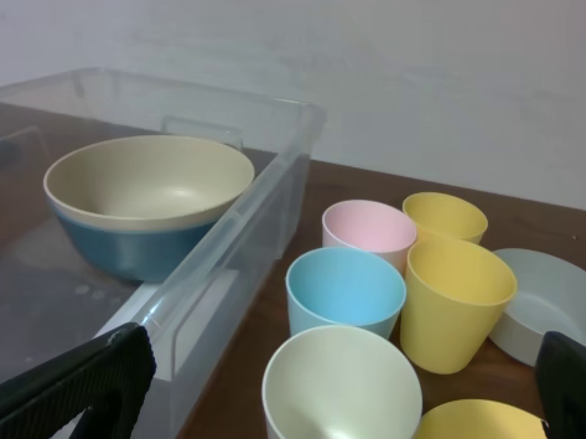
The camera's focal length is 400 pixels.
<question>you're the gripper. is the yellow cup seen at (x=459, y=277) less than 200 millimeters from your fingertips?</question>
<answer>no</answer>
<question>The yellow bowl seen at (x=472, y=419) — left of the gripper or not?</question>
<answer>no</answer>
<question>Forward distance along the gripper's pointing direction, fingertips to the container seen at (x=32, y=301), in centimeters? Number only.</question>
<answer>18.2</answer>
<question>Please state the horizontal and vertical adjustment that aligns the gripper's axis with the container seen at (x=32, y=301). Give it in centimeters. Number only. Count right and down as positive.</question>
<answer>-24.1, 12.1</answer>
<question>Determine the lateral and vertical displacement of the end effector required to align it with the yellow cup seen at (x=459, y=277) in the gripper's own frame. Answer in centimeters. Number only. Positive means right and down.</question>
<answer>9.5, 10.8</answer>
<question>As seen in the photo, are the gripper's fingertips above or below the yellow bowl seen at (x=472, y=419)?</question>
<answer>above</answer>
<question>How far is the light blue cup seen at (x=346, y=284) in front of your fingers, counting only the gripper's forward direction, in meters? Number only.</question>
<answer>0.176</answer>
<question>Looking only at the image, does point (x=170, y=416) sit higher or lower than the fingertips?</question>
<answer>lower</answer>
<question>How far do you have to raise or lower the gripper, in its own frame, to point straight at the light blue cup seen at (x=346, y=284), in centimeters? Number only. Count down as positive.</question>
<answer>9.9</answer>
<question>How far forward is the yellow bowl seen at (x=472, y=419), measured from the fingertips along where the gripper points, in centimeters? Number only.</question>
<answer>9.0</answer>
